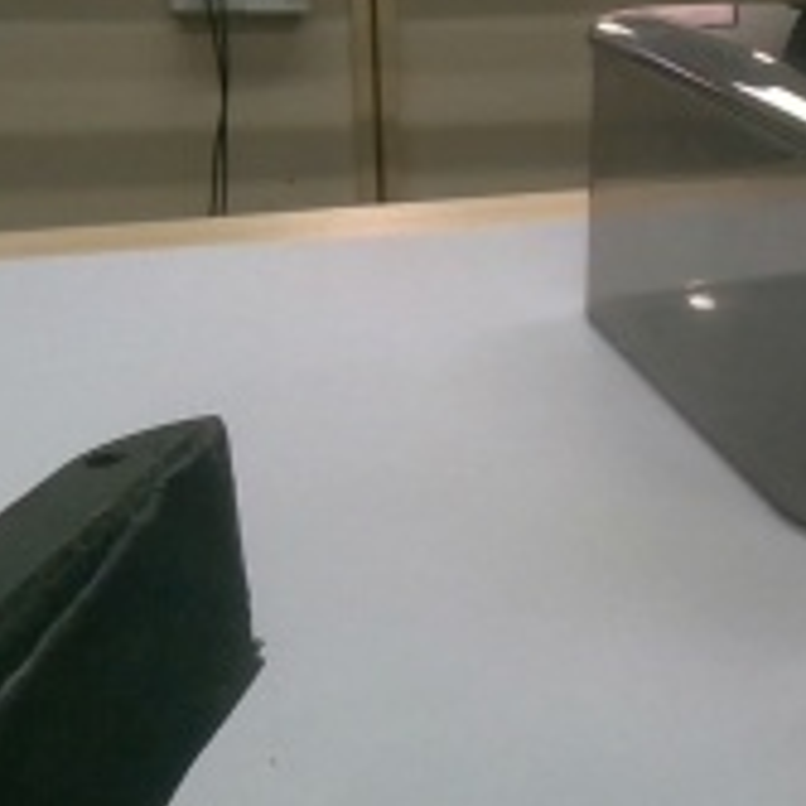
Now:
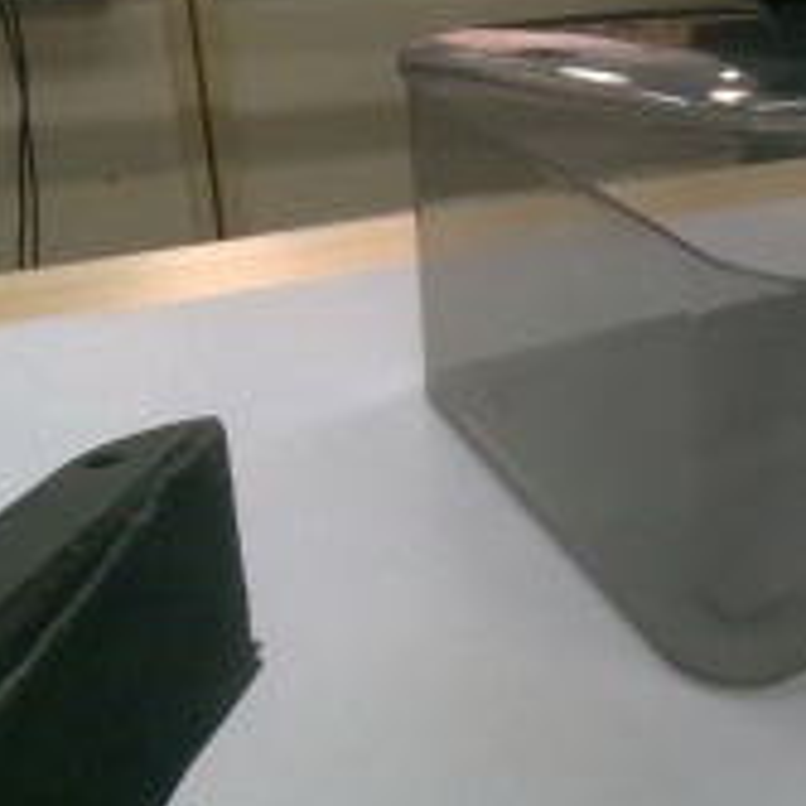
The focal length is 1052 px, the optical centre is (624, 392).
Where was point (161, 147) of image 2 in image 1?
[336, 153]
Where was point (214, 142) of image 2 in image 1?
[383, 150]
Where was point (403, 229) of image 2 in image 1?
[573, 195]
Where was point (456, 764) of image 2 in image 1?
[601, 570]
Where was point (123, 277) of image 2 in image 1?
[325, 226]
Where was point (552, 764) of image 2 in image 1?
[680, 578]
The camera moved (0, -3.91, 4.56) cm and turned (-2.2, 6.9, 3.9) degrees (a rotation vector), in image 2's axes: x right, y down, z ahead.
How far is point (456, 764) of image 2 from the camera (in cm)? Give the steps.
Same point in image 1: (601, 570)
Lens distortion: small
With the camera's turn undone = (601, 570) rotated by (2.2, -6.9, -3.9) degrees = (485, 536)
Parallax in y = 536 - 764 = -228 px
Pixels from centre = 536 - 392 = 144 px
Depth = (focal length * move down - pixels from centre * move ahead) / parallax = (1052 * (-3.91) - 144 * 4.56) / (-228) = (-4113.32 - 656.64) / (-228) = -4769.96 / (-228) = 20.9 cm
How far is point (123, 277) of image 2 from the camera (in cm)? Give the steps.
Same point in image 1: (325, 226)
Lens distortion: small
With the camera's turn undone = (325, 226) rotated by (2.2, -6.9, -3.9) degrees = (167, 202)
Parallax in y = 202 - 277 = -75 px
Pixels from centre = 202 - 392 = -190 px
Depth = (focal length * move down - pixels from centre * move ahead) / parallax = (1052 * (-3.91) - (-190) * 4.56) / (-75) = (-4113.32 - (-866.4)) / (-75) = -3246.92 / (-75) = 43.3 cm
